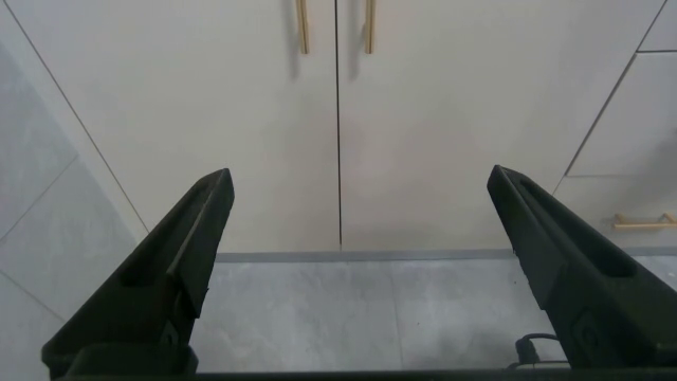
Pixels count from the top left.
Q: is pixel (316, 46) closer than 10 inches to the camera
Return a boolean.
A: False
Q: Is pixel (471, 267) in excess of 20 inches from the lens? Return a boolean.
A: True
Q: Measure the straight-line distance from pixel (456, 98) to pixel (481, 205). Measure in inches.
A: 9.8 inches
